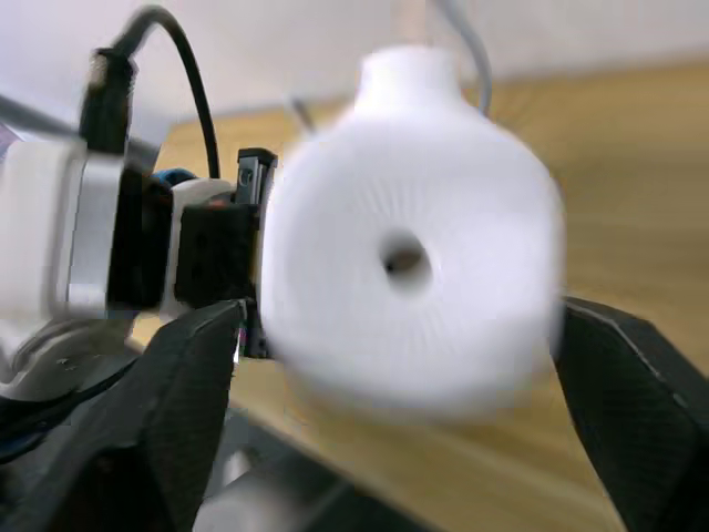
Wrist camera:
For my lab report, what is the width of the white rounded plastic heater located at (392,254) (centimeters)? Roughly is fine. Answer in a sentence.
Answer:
Measured across, the white rounded plastic heater located at (392,254) comes to 6 cm.
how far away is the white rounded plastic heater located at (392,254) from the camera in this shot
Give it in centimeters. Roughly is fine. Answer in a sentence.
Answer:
The white rounded plastic heater located at (392,254) has a depth from the camera of 8 cm.
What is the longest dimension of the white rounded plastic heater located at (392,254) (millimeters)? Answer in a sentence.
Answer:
The real-world length of the white rounded plastic heater located at (392,254) comes to approximately 82 mm.
